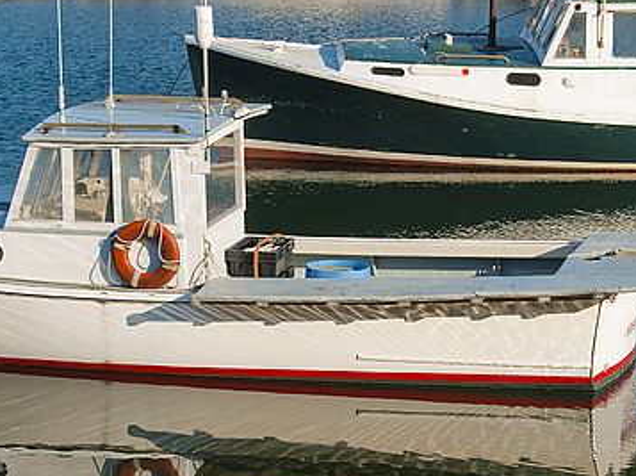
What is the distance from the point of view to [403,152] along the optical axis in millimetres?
30379

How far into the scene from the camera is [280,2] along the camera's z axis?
172ft

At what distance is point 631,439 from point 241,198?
4930 millimetres

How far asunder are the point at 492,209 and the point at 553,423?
31.7 feet

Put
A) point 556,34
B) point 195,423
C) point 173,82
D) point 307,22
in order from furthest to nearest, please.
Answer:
1. point 307,22
2. point 173,82
3. point 556,34
4. point 195,423

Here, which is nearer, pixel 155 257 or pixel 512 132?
pixel 155 257

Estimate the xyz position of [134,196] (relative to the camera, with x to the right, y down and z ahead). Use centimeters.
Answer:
(-175, -39, 1973)

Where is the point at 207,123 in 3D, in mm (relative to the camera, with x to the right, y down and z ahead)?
(-1077, -1110, 20205)

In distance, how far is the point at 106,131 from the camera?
19.8 meters

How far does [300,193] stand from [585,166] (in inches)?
163

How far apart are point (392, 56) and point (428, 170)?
175 cm

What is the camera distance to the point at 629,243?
20599 mm

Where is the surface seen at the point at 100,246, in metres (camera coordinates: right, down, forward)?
(-2.07, 0.09, 19.68)

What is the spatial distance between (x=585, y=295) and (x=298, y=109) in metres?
11.8

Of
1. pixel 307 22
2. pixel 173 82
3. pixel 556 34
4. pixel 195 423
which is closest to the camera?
pixel 195 423

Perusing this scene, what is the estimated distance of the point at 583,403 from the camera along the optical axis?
19975 mm

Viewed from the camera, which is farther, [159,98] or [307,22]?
[307,22]

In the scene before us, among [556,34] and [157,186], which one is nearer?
[157,186]

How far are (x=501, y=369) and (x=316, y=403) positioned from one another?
72.0 inches

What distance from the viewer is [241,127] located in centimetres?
2103

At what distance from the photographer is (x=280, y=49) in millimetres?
31476

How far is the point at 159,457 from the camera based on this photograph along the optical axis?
1872cm

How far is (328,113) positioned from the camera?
99.5ft
